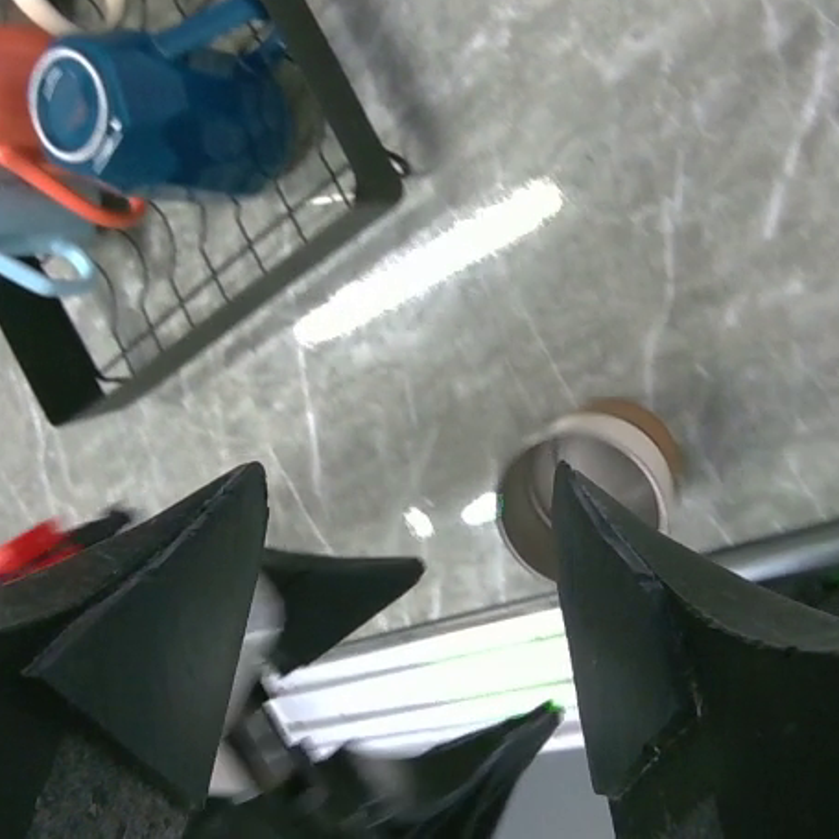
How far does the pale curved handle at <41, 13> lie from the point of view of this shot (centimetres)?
Approximately 35.9 centimetres
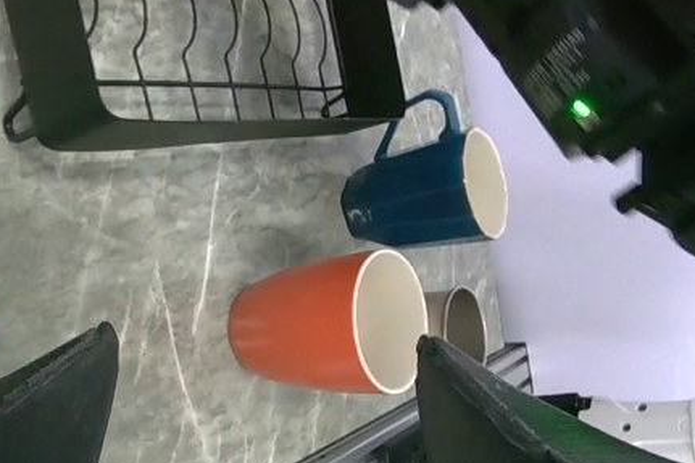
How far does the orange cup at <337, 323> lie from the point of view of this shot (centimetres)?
Approximately 33.5 centimetres
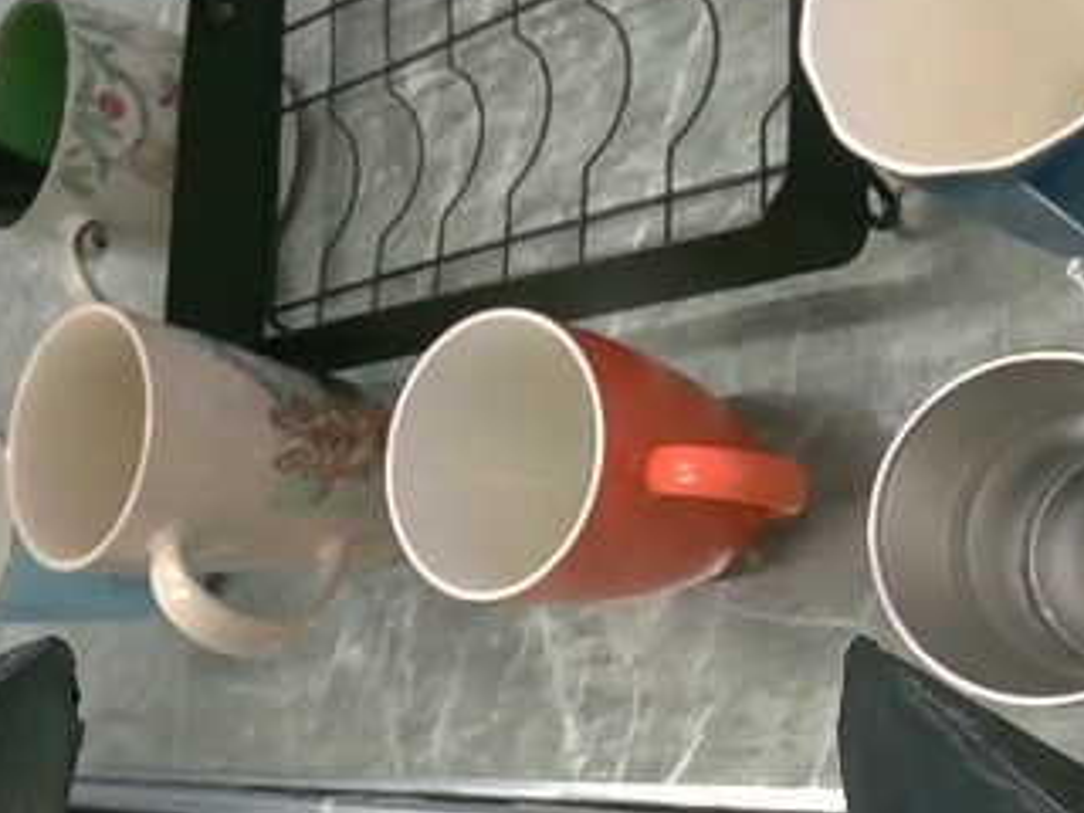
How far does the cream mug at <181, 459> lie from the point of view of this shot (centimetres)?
Approximately 43.3 centimetres
